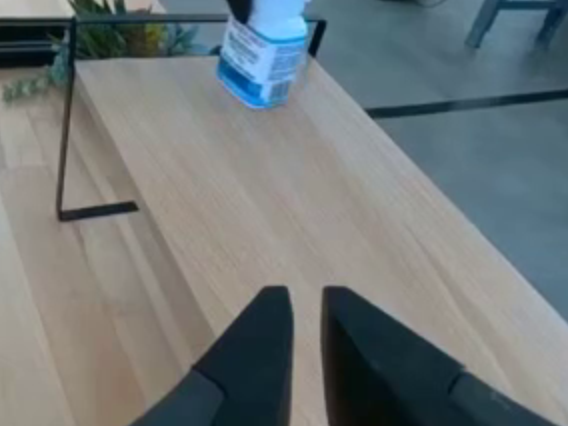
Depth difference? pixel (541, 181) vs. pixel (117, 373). My estimate is 214.9 cm.
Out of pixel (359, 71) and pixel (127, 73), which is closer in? I'd say pixel (127, 73).
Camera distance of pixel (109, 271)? 50.0 cm or so.
